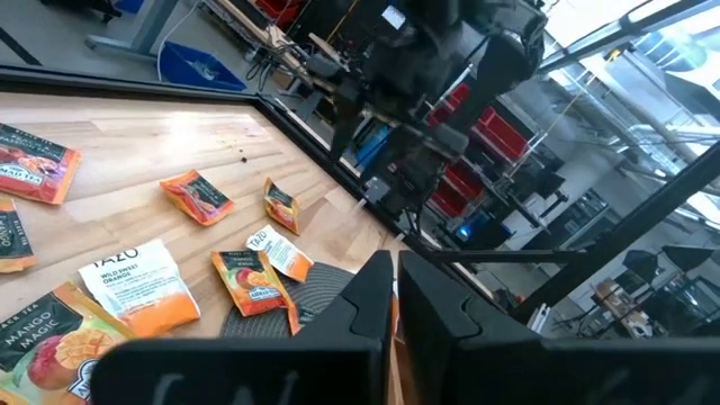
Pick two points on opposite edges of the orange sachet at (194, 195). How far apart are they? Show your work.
Actual span ≈ 6.6 cm
Opposite edges: (174, 179), (222, 218)
Span in pixels = √((222 - 174)² + (218 - 179)²) = 62 px
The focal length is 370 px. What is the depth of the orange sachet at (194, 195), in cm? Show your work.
Distance from the camera = focal length · actual span / span in pixels = 370 · 6.6 / 62 = 39.4 cm
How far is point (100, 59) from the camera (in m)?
2.233
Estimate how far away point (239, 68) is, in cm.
367.0
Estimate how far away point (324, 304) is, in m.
0.412
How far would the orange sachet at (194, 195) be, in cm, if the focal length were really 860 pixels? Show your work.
Distance from the camera = focal length · actual span / span in pixels = 860 · 6.6 / 62 = 91.5 cm
